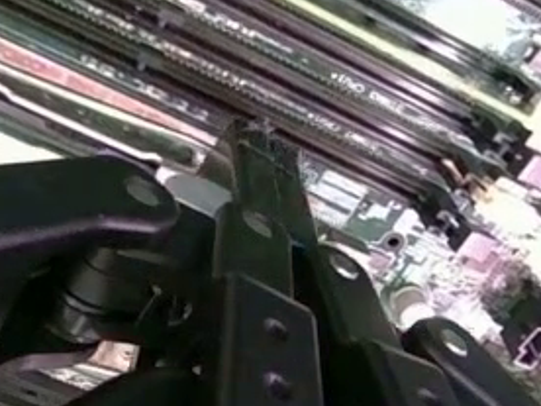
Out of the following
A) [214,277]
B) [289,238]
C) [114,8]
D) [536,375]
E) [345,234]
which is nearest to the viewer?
[214,277]

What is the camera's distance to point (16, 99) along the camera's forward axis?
0.532 ft

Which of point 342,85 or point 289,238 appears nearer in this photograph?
point 289,238

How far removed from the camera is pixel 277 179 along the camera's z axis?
0.485 ft

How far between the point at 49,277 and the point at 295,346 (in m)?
0.038

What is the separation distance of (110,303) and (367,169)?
0.085 metres

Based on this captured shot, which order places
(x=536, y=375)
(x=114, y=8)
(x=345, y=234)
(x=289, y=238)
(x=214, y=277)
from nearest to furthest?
1. (x=214, y=277)
2. (x=289, y=238)
3. (x=114, y=8)
4. (x=345, y=234)
5. (x=536, y=375)

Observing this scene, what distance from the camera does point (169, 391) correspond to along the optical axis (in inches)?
3.37

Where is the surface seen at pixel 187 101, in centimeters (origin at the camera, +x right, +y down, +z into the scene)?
(-1.8, -2.2, 16.8)

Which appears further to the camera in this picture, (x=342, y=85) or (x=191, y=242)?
(x=342, y=85)

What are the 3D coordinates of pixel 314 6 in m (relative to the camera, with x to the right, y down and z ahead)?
(0.009, -0.040, 0.160)

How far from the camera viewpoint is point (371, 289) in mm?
129

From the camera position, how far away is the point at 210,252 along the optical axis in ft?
0.381

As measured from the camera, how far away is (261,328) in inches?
3.69

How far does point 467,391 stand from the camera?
115 millimetres

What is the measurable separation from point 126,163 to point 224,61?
5.1 centimetres

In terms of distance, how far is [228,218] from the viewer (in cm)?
12.1

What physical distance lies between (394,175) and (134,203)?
0.083 meters

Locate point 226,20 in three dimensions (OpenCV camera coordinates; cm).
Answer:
(-0.9, -3.7, 15.9)

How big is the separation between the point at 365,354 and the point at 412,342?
23 mm

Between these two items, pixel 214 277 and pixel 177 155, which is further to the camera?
pixel 177 155

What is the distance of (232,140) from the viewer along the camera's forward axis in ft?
0.511

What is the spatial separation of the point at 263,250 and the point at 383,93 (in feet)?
0.215
